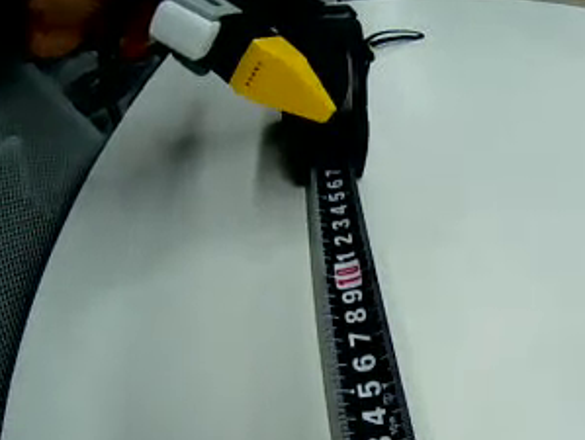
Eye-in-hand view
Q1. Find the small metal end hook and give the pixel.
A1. small metal end hook not visible

Q2. What depth does the camera see the black tape-measure blade located at (x=366, y=366) at? Give it in centimeters. Digits only.
A2. 13.1

Q3. Which of the point at (x=582, y=44) and the point at (x=134, y=364) is at the greater distance from the camera?
A3. point at (x=582, y=44)

